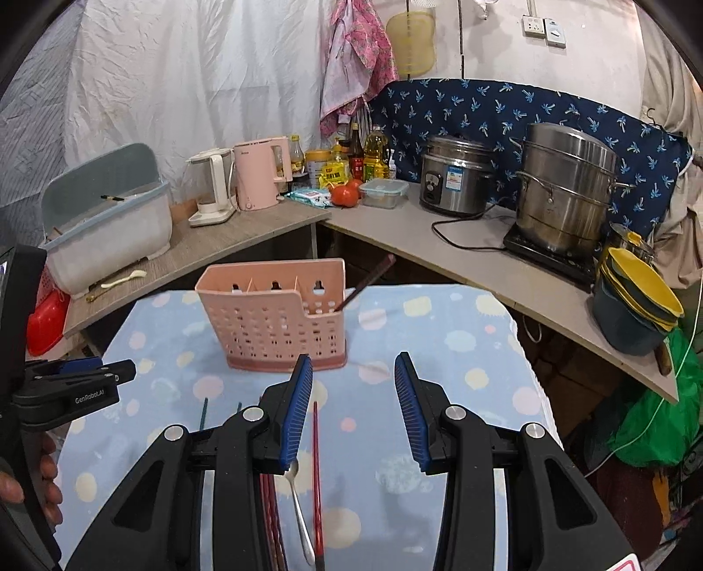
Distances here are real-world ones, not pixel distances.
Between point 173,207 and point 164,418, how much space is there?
2.476ft

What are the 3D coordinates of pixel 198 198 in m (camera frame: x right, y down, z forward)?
(-0.507, -0.318, 0.747)

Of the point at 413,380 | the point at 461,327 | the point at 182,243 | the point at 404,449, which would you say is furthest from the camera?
the point at 182,243

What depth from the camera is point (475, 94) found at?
0.761 meters

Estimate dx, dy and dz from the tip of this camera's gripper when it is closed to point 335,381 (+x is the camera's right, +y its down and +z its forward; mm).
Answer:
(-27, 83, 235)

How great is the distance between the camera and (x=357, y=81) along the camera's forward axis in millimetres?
959

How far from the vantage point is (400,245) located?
0.658 meters

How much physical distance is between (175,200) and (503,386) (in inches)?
41.06

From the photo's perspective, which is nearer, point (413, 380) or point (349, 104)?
point (413, 380)

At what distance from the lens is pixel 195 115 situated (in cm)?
64.1

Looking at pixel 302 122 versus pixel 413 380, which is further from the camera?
pixel 302 122

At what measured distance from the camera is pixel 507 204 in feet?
3.149

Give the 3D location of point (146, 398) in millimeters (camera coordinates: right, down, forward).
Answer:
(-326, 161, 312)

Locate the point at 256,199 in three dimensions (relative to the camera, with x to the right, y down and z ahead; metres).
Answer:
(-0.315, -0.311, 0.808)

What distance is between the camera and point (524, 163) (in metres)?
0.547

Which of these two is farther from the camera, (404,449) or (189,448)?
(404,449)

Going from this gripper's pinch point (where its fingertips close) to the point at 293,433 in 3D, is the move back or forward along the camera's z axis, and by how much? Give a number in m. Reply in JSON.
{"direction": "back", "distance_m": 0.053}

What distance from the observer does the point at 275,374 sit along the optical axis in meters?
0.374

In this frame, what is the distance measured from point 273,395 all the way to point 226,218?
799 millimetres

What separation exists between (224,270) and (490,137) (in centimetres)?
103.3

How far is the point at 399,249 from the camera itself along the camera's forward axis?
644mm

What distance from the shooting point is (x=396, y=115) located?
1.072 metres

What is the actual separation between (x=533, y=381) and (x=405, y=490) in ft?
0.797

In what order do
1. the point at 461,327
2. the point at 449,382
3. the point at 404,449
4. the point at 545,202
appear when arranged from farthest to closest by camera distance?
the point at 545,202
the point at 461,327
the point at 449,382
the point at 404,449

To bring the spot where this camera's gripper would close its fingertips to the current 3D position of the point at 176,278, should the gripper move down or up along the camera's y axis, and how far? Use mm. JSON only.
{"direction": "up", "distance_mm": 75}

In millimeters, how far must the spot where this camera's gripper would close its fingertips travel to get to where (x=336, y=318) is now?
202

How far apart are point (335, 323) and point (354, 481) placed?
19.2 centimetres
